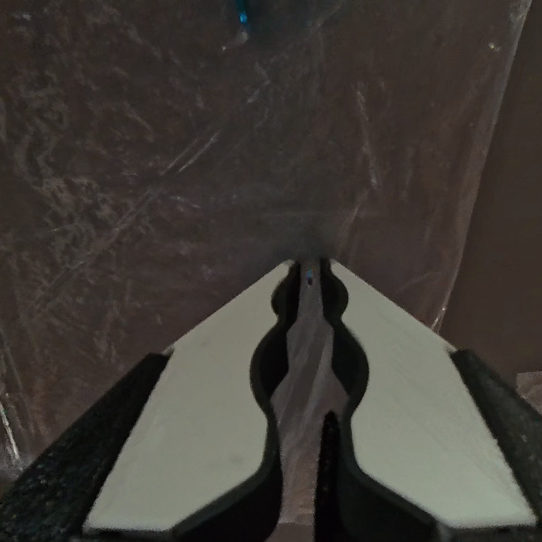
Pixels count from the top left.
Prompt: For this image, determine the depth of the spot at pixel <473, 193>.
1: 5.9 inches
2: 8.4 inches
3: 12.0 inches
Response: 1: 5.9 inches

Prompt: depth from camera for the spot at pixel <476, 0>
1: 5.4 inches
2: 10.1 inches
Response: 1: 5.4 inches

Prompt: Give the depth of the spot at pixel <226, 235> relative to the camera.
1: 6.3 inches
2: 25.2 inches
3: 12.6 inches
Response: 1: 6.3 inches

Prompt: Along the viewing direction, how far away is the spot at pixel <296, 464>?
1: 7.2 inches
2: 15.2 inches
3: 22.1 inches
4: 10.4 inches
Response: 1: 7.2 inches

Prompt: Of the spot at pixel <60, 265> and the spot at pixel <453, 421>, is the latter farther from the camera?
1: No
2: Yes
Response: 1: No

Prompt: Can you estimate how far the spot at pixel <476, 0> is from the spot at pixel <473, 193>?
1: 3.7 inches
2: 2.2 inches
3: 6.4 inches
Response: 2: 2.2 inches

